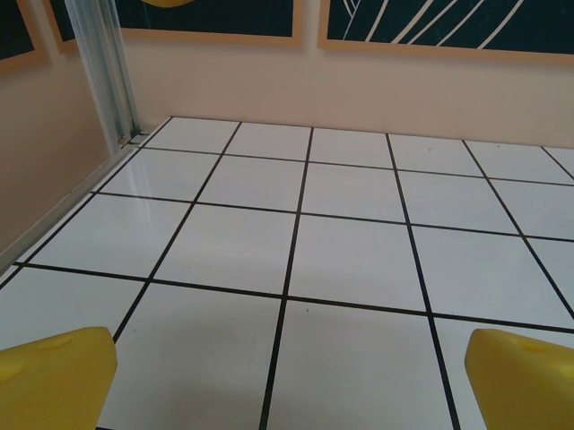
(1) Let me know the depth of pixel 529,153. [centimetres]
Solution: About 44.1cm from the camera.
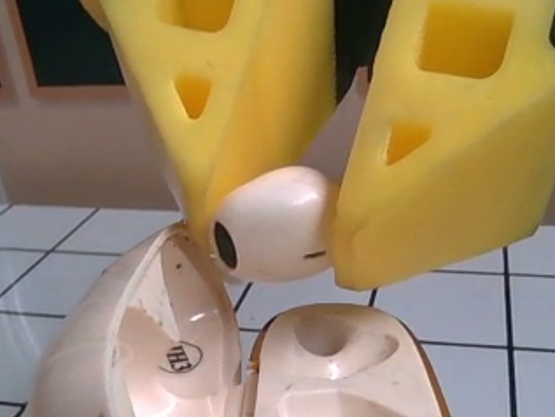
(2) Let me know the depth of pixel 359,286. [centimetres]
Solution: About 8.9cm from the camera.
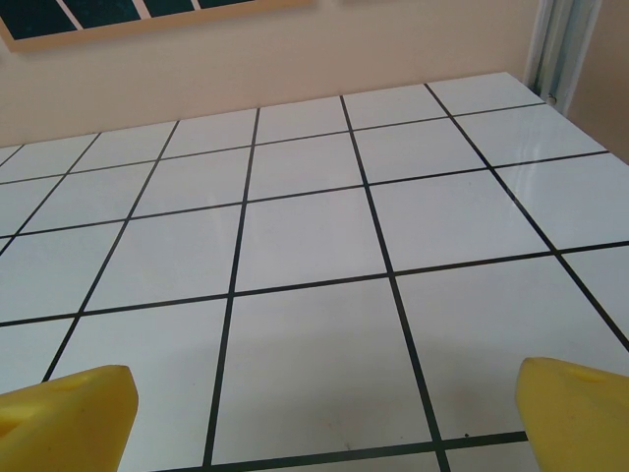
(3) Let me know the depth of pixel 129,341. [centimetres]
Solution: About 22.5cm from the camera.
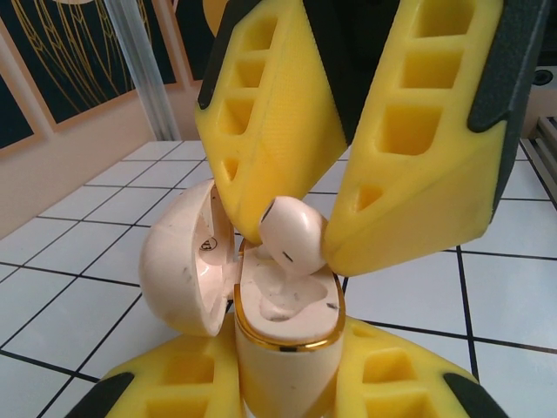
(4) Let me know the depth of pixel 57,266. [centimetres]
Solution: About 41.8cm from the camera.
